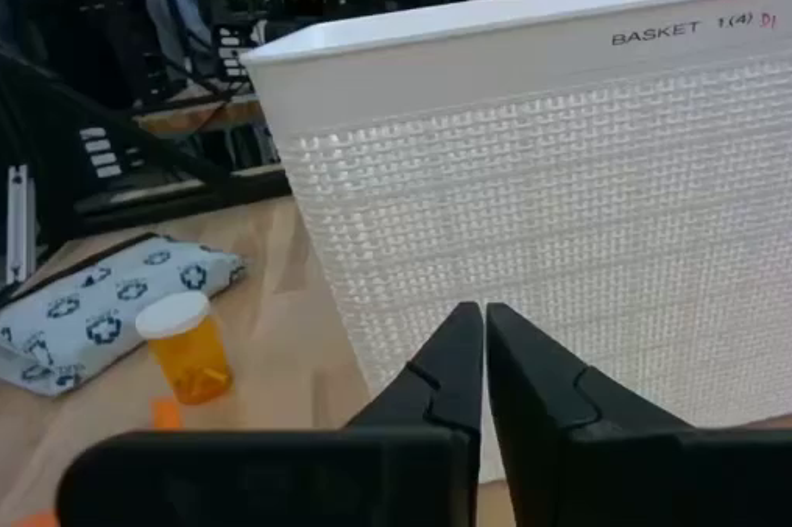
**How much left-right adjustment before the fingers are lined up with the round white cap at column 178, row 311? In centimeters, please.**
Left: 19.2cm.

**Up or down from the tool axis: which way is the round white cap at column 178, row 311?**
Down.

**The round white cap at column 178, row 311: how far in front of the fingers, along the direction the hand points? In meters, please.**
Approx. 0.207m.

